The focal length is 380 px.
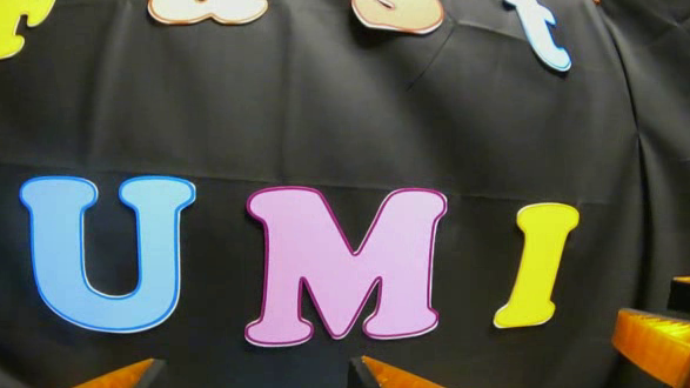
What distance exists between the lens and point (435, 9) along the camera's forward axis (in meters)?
0.69

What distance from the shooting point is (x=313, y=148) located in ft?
2.08

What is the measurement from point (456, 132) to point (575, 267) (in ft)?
1.32

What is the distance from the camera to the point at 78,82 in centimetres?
51.2

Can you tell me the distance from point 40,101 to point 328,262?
0.61 m

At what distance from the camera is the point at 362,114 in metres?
0.65

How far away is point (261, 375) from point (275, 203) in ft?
1.23

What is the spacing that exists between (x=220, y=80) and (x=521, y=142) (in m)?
0.56

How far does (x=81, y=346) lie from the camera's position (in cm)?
52.3

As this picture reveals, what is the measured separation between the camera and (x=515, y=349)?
65.2cm

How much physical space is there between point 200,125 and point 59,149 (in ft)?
0.85

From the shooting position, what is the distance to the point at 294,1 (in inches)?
25.37

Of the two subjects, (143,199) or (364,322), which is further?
(364,322)

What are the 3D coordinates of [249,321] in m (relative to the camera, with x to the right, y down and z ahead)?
(-0.159, 0.257, 0.612)

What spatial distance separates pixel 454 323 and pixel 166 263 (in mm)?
529

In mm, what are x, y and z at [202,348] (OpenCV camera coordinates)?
(-243, 322, 592)

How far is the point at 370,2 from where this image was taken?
0.67 meters

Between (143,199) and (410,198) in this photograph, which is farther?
(410,198)

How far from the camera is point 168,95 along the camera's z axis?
0.56 metres

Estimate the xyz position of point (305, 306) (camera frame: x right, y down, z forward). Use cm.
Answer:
(-6.3, 22.1, 62.5)
